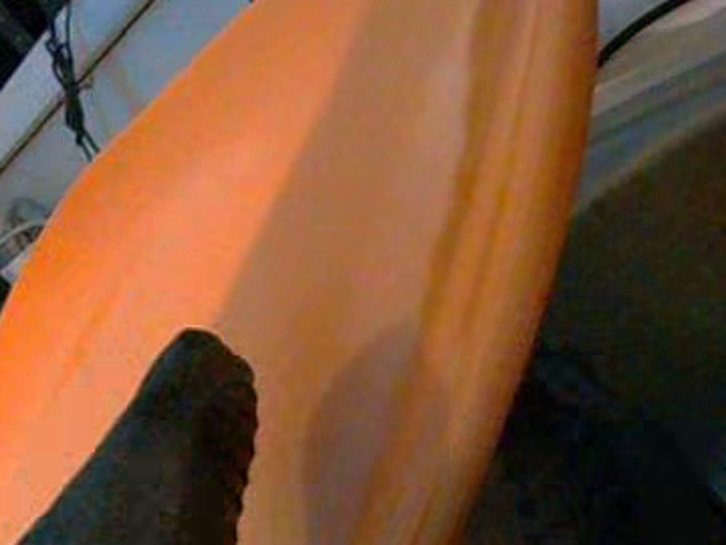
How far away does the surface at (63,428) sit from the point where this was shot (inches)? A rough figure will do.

9 in

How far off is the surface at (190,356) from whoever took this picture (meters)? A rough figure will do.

0.09 m

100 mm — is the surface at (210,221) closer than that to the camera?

nope

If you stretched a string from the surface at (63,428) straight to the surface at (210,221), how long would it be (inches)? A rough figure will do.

3 in

